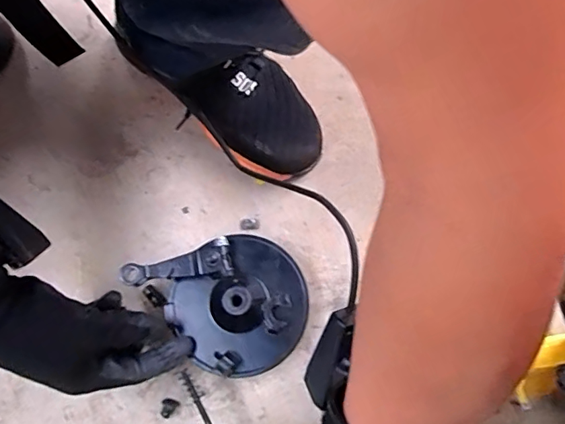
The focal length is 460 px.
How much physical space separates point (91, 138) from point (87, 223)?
3.80 inches

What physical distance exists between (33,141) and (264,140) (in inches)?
10.25

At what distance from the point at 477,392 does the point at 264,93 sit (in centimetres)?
34.9

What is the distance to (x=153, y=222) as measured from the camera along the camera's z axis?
48.1 cm

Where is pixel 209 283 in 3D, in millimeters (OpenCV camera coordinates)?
(-67, 65, 426)

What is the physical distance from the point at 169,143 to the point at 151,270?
0.519 ft

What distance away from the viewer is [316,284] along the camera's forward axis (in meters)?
0.467

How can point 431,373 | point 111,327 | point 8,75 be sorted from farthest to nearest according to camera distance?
point 8,75, point 111,327, point 431,373

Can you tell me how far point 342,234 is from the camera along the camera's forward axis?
1.568 feet

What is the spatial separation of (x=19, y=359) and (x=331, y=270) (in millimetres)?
279

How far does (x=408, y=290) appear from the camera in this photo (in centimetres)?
15.7

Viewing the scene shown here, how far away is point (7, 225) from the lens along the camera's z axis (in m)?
0.342

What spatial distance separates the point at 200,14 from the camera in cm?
29.4

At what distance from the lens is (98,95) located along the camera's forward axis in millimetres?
520

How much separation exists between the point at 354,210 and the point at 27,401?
1.204 ft

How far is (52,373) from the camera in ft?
1.110

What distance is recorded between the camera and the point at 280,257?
17.20 inches

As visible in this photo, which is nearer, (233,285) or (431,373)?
(431,373)

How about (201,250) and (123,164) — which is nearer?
(201,250)

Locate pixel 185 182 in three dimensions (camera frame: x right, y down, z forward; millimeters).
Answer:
(-104, -31, 496)

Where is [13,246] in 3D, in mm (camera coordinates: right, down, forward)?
(-197, 25, 340)

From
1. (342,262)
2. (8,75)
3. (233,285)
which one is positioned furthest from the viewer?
(8,75)

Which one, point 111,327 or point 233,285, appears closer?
point 111,327
